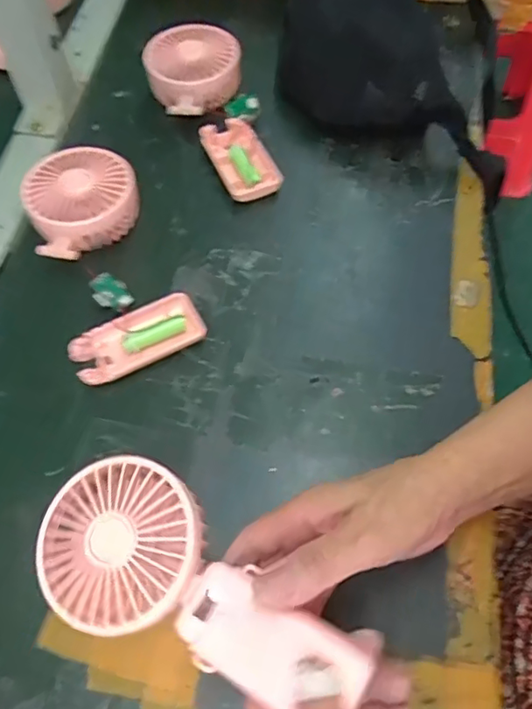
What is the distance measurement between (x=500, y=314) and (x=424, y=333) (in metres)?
0.178

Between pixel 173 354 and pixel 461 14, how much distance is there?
1.769 feet

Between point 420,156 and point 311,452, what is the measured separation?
1.014 ft

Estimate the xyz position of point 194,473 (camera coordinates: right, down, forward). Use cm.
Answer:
(-4.9, 8.2, 39.2)

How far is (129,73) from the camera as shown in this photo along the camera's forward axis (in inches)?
23.44

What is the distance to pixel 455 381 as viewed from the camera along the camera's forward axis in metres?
0.420

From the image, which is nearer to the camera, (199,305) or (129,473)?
(129,473)

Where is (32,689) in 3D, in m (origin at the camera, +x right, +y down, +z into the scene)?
(-0.136, 0.195, 0.332)

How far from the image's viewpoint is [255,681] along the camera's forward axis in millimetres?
261

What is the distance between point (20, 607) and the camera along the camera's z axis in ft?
1.163

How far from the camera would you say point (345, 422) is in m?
0.407

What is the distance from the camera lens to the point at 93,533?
0.966ft

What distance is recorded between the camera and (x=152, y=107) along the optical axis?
56.8 centimetres

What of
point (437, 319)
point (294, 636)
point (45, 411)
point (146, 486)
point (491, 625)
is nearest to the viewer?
point (294, 636)

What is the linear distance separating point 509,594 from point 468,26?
613 millimetres

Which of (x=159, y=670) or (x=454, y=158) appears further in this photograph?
(x=454, y=158)

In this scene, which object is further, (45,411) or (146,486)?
(45,411)

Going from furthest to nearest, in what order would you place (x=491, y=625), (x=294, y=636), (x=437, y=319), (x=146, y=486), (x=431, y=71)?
(x=431, y=71) > (x=437, y=319) > (x=491, y=625) > (x=146, y=486) > (x=294, y=636)

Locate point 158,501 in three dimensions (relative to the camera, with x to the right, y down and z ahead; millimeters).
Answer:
(-56, 77, 298)

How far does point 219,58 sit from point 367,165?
17.6 centimetres

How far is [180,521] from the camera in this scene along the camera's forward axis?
292mm

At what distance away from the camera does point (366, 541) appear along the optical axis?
0.275m

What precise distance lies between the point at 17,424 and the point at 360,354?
0.841 feet
